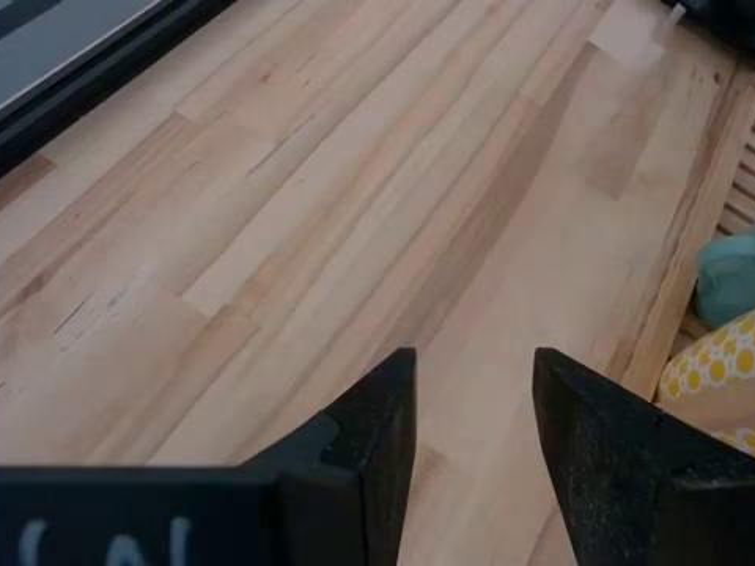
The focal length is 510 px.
Sweeping right in the camera image, does the gripper travel toward or away from the handle?
Answer: Toward.
If the wrist turned the camera toward the handle, would it be turning right or left?
Answer: Right.
